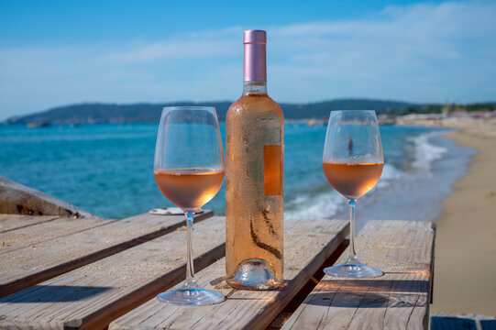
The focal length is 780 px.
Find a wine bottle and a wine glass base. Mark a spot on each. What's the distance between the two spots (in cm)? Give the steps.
Wine bottle: at (255, 177), depth ≈ 93.1 cm
Wine glass base: at (191, 297), depth ≈ 89.6 cm
Difference across the image ≈ 15.6 cm
Depth difference = 93.1 - 89.6 = 3.5 cm
Distance = √(difference across the image² + depth difference²) = √(15.6² + 3.5²) = 16.0 cm
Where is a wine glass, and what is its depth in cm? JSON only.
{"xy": [190, 180], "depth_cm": 92.1}
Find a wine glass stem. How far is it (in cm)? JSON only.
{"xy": [190, 250], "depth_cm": 90.9}
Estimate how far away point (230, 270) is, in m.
0.946
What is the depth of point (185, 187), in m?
0.926
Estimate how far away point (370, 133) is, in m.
1.089
